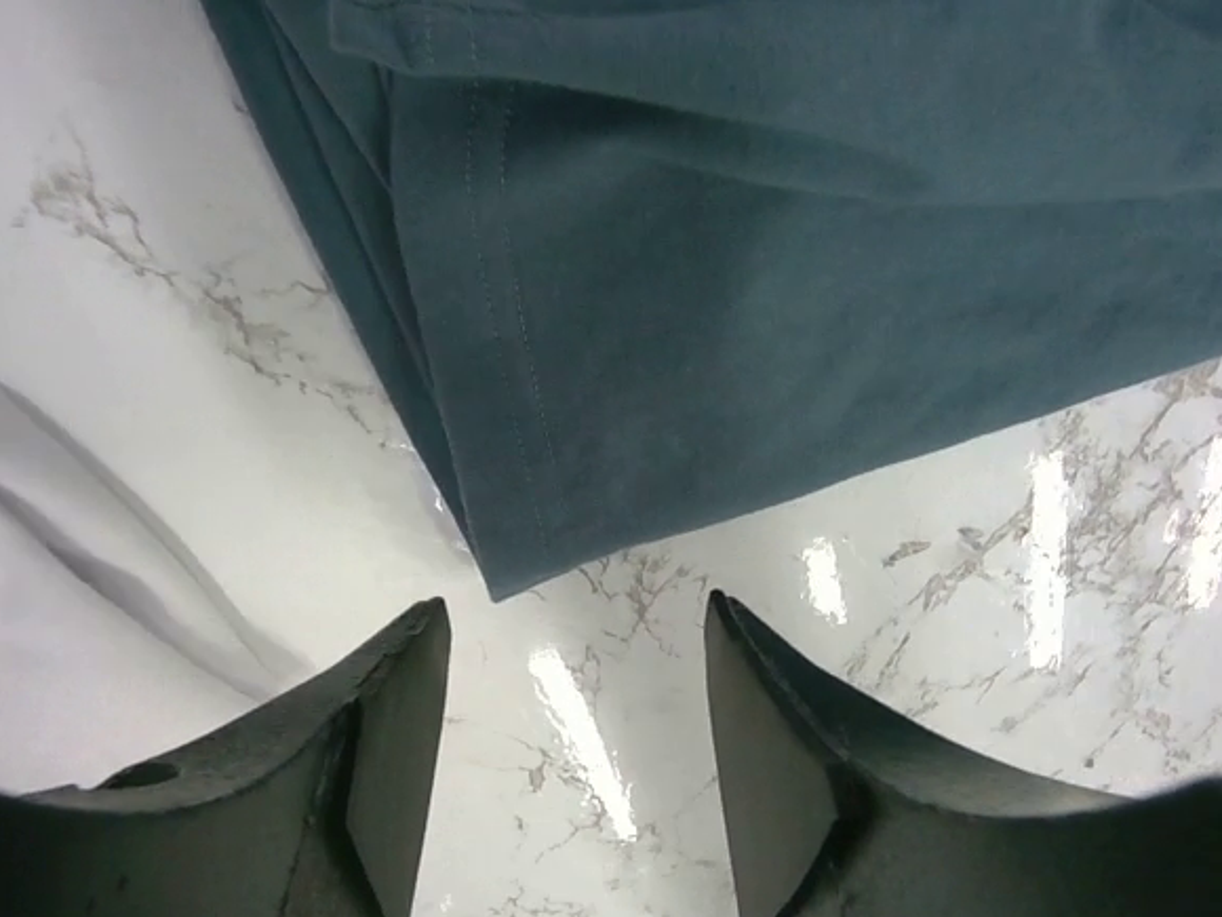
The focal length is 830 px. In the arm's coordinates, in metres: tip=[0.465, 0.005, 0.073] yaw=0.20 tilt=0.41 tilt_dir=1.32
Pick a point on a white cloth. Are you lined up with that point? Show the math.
White cloth: pixel (22, 549)
Going straight down, the gripper lands at: (541, 509)
Error right in the picture ~ -0.107 m
Error up in the picture ~ 0.000 m
Picture right, in the arm's axes = (cos(yaw), sin(yaw)) = (cos(0.20), sin(0.20)) = (0.980, 0.199)
Picture up, in the arm's axes = (-sin(yaw), cos(yaw)) = (-0.199, 0.980)
Move = error right * picture right + error up * picture up = -0.107 * (0.980, 0.199) + 0.000 * (-0.199, 0.980) = (-0.105, -0.021) m
New position = tip + move = (0.465, 0.005) + (-0.105, -0.021) = (0.360, -0.016) m
Distance to move = sqrt((-0.105)**2 + (-0.021)**2) = 0.107 m
Lined up (within 0.02 m)? 0.107 >= 0.02, so no
